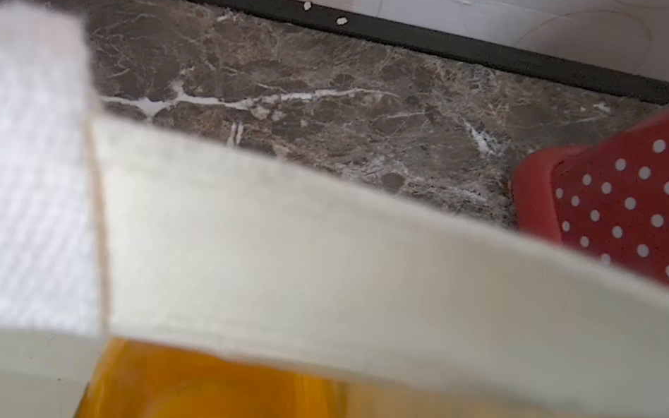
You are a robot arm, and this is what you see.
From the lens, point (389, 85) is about 40 cm away.
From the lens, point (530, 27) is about 44 cm away.
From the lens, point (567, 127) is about 43 cm away.
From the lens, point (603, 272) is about 6 cm away.
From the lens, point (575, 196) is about 34 cm away.
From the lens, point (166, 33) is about 35 cm away.
